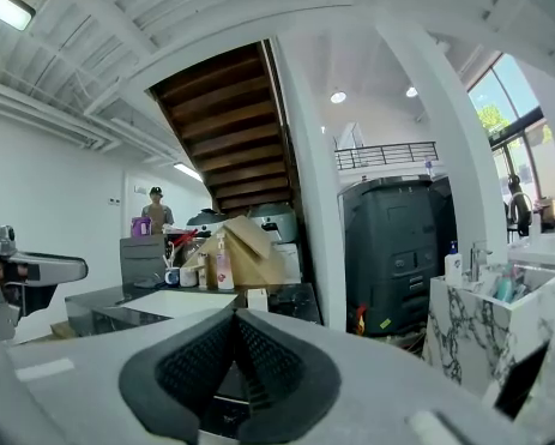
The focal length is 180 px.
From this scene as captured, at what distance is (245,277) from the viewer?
0.83 metres

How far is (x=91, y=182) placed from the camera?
168.9 centimetres

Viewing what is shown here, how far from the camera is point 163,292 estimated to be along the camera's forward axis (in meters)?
0.69

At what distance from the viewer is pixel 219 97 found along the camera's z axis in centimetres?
159.9

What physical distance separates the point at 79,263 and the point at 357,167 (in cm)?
638.3

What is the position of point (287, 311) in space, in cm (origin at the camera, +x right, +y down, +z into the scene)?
(3.3, 25.2, 49.2)

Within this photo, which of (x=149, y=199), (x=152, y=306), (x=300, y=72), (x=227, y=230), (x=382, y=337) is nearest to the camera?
(x=152, y=306)

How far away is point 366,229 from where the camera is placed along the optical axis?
106.2 cm

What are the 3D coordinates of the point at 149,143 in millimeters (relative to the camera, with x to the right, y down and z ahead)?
(-1854, -1205, 2125)

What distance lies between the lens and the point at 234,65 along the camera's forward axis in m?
1.36

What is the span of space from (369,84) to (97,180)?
6.95 m

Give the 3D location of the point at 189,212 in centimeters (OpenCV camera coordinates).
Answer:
(-202.4, -22.8, 387.8)

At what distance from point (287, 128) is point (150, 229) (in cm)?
215.4

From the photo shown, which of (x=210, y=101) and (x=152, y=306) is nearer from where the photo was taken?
(x=152, y=306)

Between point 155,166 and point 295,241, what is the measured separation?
2.93 m

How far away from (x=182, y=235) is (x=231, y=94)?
150.8cm

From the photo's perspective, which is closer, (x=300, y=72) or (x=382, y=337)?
(x=382, y=337)

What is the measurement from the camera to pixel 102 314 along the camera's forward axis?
14.83 inches

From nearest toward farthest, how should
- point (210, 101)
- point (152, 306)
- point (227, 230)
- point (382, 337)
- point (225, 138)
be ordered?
point (152, 306), point (227, 230), point (382, 337), point (210, 101), point (225, 138)

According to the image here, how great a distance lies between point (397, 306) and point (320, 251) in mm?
579

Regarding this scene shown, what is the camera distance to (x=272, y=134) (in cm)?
197.6

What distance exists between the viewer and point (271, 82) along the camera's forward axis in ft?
5.05

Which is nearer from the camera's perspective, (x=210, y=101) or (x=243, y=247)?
(x=243, y=247)
